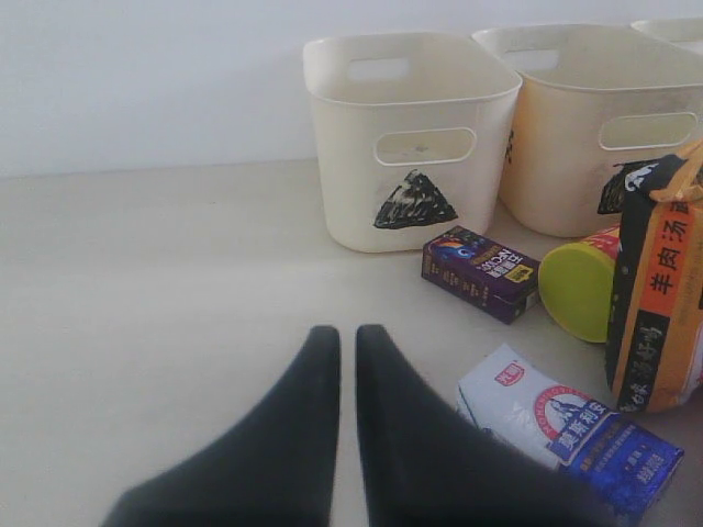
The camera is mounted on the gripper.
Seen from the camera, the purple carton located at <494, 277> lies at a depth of 395 millimeters.
